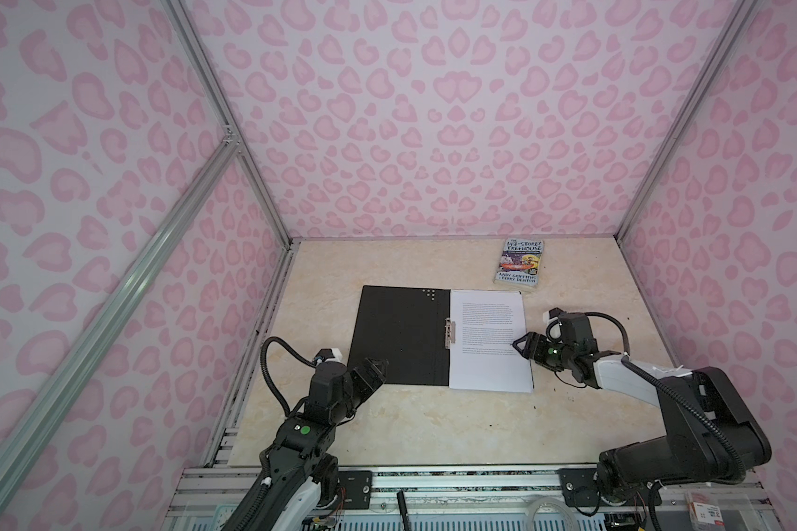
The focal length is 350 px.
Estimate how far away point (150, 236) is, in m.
0.694
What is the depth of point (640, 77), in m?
0.868
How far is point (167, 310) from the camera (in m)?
0.744
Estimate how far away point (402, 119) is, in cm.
95.1
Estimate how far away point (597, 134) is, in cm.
98.3
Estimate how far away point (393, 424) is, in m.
0.842
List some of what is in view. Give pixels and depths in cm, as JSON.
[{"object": "colourful treehouse book", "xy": [518, 267], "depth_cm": 112.0}]
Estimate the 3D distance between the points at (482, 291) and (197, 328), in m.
0.763
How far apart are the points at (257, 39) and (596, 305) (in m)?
1.123
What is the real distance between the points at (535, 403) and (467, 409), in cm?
17.2
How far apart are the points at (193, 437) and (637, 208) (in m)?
1.401
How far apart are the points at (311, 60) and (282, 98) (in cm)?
13.1
